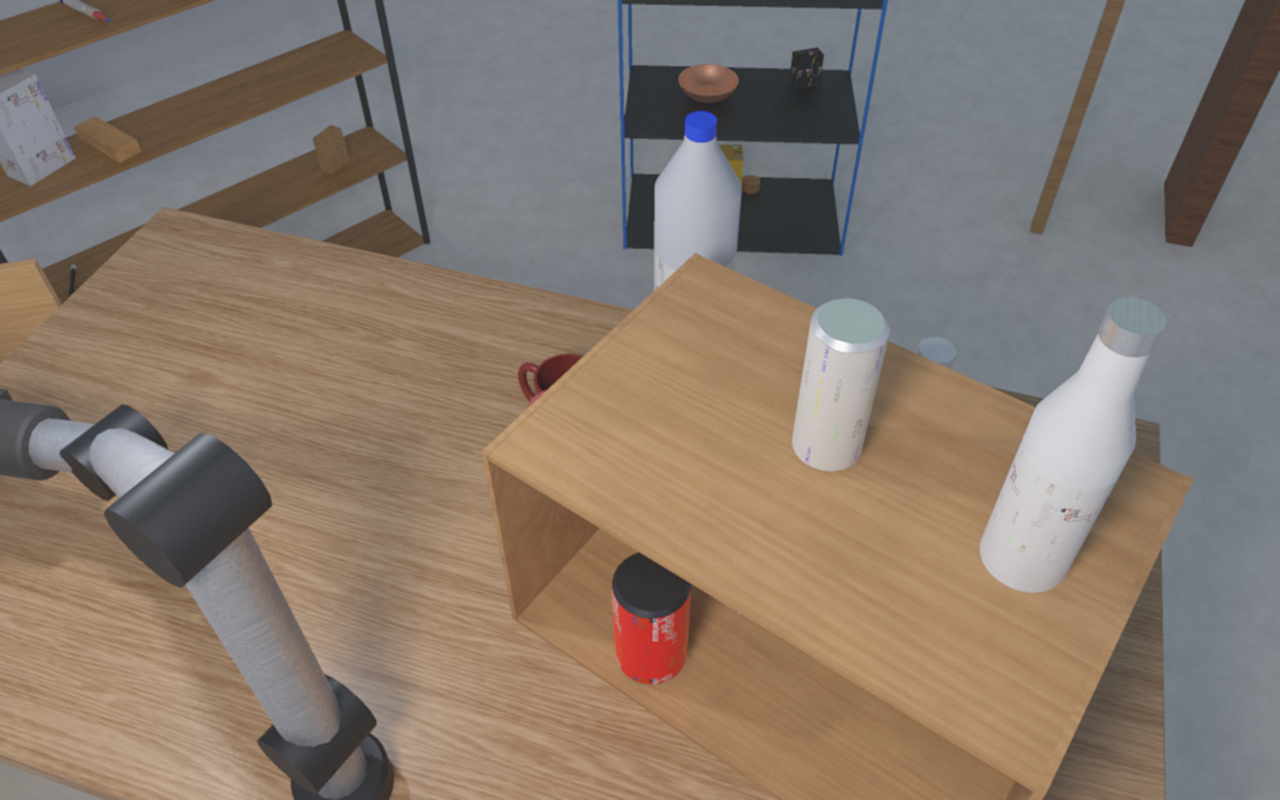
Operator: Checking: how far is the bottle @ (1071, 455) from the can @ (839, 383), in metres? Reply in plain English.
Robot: Looks like 0.160 metres.
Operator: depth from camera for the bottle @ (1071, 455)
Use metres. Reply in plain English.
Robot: Roughly 0.612 metres.
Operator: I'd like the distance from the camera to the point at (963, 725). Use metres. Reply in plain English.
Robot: It's 0.648 metres away.
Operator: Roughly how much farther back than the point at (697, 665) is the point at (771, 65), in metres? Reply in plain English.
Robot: My estimate is 2.133 metres.
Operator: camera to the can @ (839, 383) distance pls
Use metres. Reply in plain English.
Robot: The can @ (839, 383) sits about 0.710 metres away.
